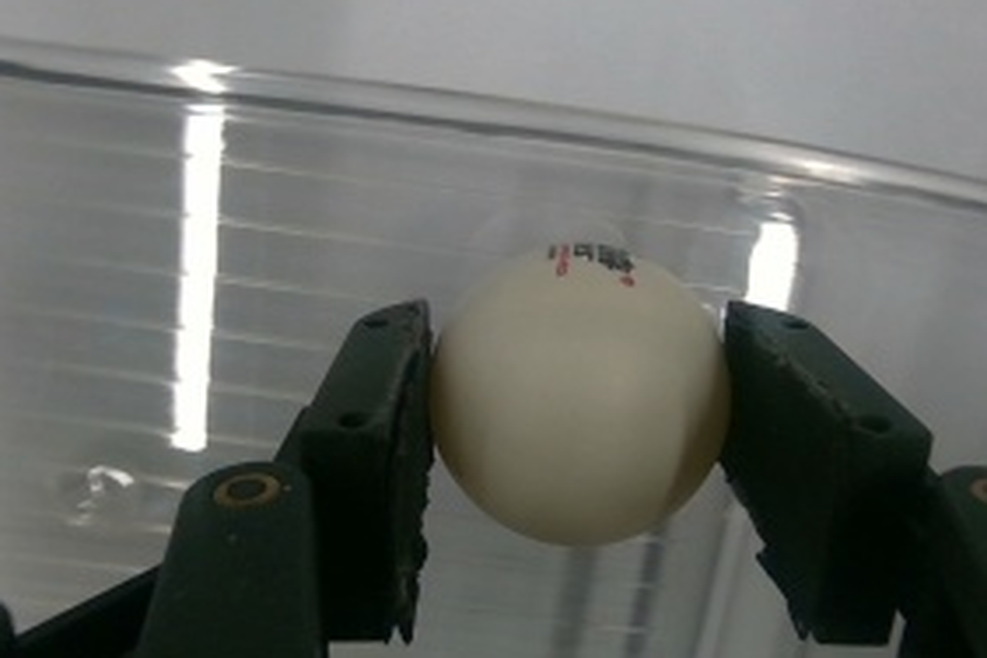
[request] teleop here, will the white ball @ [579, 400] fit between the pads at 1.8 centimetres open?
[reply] nope
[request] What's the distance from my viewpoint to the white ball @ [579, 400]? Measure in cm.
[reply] roughly 7 centimetres
